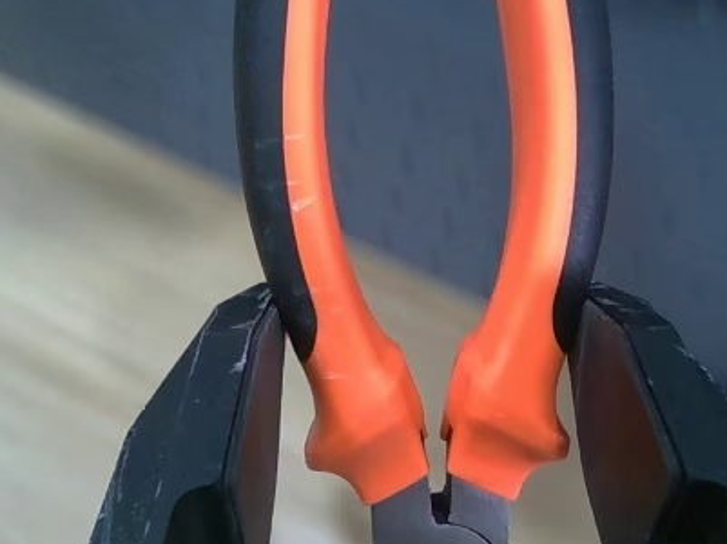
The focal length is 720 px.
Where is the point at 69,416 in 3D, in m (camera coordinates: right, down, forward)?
(-0.107, 0.053, 0.264)

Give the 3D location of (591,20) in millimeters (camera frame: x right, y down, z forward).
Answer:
(34, -37, 105)

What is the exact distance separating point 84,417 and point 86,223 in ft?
0.318

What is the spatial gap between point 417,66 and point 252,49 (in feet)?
0.516

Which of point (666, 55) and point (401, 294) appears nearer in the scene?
point (666, 55)

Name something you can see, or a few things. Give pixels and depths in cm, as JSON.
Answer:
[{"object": "orange-and-black-handled pliers", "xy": [365, 407], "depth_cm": 10.8}]

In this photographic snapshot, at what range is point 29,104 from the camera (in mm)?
367

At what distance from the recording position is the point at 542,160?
10.7cm

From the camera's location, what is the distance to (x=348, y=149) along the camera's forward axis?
0.970ft

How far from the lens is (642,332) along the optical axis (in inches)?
4.01

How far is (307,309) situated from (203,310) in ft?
0.654

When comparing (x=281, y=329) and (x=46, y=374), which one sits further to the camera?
(x=46, y=374)

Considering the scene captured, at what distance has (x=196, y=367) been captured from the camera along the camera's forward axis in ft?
0.319

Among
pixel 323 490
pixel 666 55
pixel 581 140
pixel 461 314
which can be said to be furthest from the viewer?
pixel 461 314

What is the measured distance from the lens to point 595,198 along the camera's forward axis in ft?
0.359

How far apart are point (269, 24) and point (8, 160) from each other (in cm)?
28.2

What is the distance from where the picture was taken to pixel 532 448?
112mm

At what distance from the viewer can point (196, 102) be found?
1.045ft
